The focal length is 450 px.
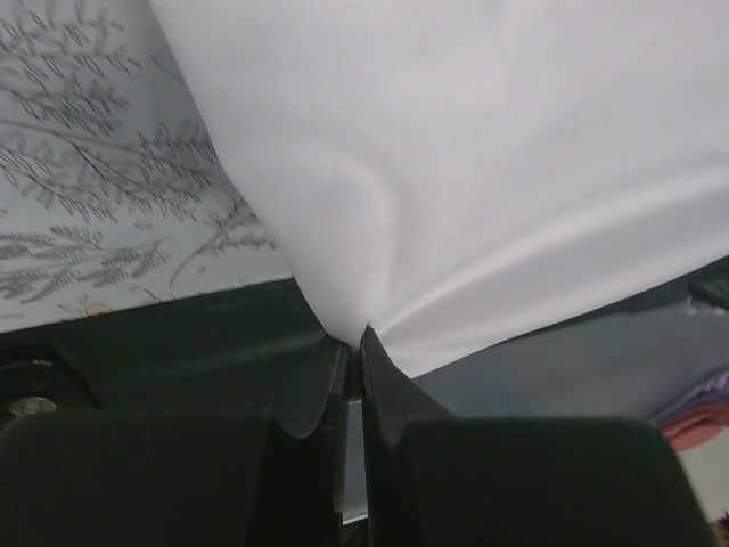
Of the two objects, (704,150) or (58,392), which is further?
(58,392)

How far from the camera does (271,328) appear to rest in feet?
0.802

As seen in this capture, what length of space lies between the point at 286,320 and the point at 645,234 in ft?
0.560

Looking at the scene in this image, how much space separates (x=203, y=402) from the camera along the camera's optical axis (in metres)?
0.279

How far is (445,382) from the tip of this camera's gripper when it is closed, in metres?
0.237

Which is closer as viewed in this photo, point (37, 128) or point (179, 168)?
point (37, 128)

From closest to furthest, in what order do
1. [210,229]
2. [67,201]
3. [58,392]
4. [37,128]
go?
[37,128] < [67,201] < [210,229] < [58,392]

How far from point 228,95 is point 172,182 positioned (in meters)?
0.047

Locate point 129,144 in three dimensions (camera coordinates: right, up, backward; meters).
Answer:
(-0.075, 0.045, -0.148)

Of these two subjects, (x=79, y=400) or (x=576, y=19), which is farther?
(x=79, y=400)

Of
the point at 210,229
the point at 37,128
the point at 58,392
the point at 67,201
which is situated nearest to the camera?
the point at 37,128

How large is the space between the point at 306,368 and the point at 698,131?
17.2 cm

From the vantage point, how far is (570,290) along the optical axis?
0.552 feet

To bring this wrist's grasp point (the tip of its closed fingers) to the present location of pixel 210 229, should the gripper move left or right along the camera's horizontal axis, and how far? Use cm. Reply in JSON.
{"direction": "left", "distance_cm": 5.9}

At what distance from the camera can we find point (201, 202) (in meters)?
0.173

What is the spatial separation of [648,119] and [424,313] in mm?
109

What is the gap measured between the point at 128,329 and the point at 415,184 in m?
0.156

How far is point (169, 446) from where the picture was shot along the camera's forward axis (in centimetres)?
3.2

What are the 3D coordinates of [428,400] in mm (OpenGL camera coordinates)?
(13, -21, -77)

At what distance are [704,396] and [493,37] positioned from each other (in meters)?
0.770

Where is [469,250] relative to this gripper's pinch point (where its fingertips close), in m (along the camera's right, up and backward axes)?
(0.041, 0.028, -0.006)

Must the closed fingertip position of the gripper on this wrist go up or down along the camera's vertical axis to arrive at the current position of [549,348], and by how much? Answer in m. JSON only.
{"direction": "down", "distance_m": 0.041}

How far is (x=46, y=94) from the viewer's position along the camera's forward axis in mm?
130

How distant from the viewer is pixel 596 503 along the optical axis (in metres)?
0.030

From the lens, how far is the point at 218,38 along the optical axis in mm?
122

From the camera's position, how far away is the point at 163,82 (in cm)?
13.7

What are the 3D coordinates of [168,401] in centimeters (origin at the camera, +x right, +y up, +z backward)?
(-11.4, -7.5, -26.9)
